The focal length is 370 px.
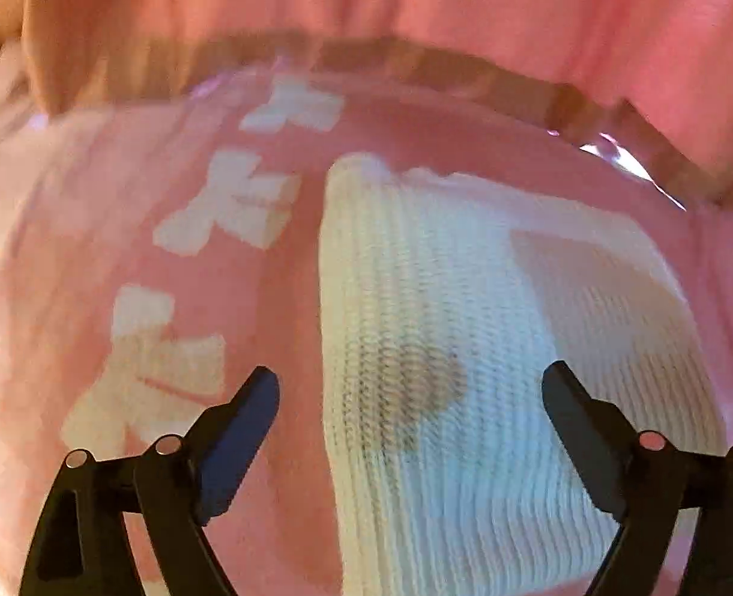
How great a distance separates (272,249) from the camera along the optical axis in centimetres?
22.5

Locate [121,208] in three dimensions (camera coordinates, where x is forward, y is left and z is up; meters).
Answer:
(0.217, 0.178, 0.059)

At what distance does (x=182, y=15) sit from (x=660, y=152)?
1.865 ft

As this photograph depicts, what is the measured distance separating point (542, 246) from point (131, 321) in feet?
0.75

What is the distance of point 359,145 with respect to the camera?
0.30 meters

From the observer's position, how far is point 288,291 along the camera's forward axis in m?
0.21

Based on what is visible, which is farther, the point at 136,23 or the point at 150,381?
the point at 136,23

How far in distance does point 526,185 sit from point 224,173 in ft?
0.87

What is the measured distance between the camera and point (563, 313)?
0.16 m

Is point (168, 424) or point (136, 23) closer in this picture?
point (168, 424)

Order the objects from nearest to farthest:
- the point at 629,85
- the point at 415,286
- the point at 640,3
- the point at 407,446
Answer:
the point at 407,446
the point at 415,286
the point at 640,3
the point at 629,85

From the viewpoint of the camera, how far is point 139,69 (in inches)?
9.80

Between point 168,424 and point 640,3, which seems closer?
point 168,424

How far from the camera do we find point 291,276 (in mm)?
217

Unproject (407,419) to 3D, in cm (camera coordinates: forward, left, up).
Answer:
(13.1, -1.4, -4.5)

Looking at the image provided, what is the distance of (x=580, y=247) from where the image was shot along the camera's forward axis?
18.4 cm

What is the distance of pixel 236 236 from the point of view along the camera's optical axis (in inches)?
8.84

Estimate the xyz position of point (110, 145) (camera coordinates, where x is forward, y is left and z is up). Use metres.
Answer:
(0.241, 0.225, 0.122)

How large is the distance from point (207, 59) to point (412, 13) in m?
0.20

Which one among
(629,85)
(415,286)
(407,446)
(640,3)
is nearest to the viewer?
(407,446)

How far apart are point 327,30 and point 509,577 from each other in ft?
1.31

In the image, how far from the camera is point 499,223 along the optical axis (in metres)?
0.18

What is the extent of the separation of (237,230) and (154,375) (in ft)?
0.35
